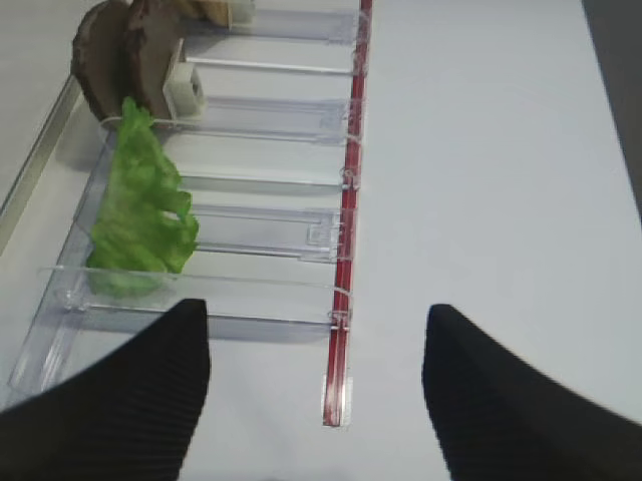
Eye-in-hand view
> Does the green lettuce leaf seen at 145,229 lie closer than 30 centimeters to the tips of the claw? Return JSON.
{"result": true}
